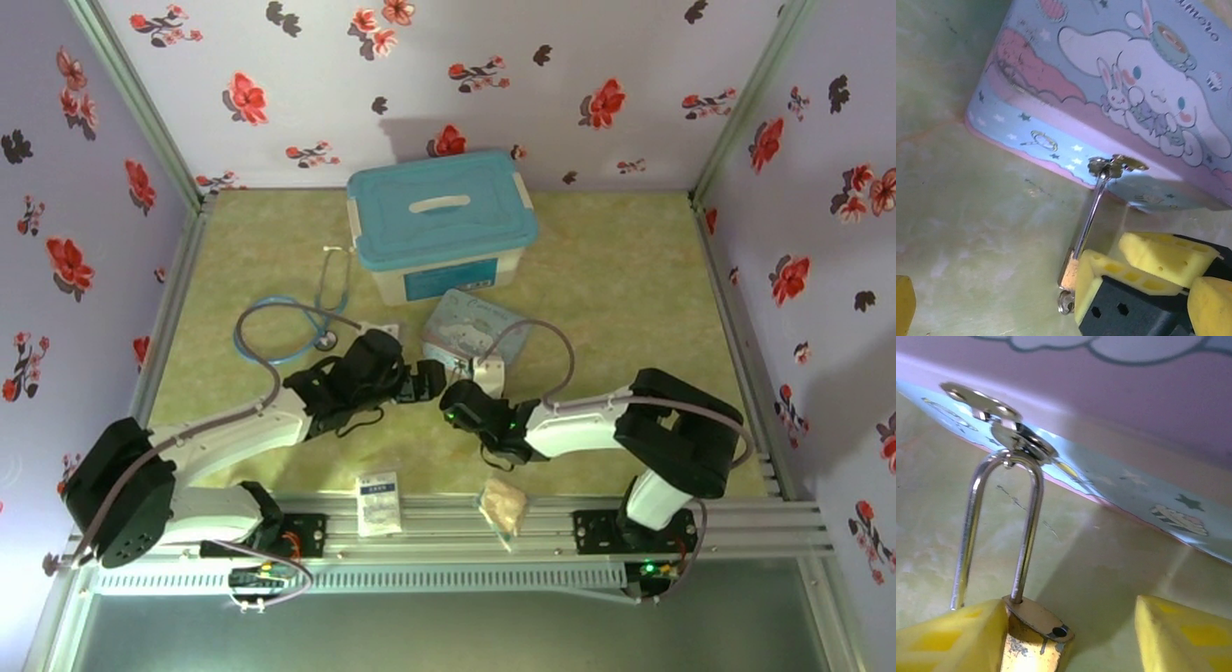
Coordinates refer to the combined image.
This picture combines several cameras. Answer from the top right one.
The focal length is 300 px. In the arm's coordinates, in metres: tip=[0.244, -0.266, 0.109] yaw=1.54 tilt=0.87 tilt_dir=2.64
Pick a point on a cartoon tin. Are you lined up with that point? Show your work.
Cartoon tin: pixel (1129, 75)
Spot straight below the gripper: (975, 262)
Error right in the picture ≈ 0.055 m
Error up in the picture ≈ 0.098 m
Picture right, in the arm's axes = (cos(yaw), sin(yaw)) = (cos(1.54), sin(1.54)) = (0.031, 1.000)
Picture up, in the arm's axes = (-sin(yaw), cos(yaw)) = (-1.000, 0.031)
Move = error right × picture right + error up × picture up = 0.055 × (0.031, 1.000) + 0.098 × (-1.000, 0.031) = (-0.096, 0.058) m
Goal = tip + move = (0.244, -0.266) + (-0.096, 0.058) = (0.148, -0.208) m
Distance to move = √((-0.096)² + 0.058²) = 0.112 m
Lined up (within 0.02 m)? 0.112 ≥ 0.02, so no
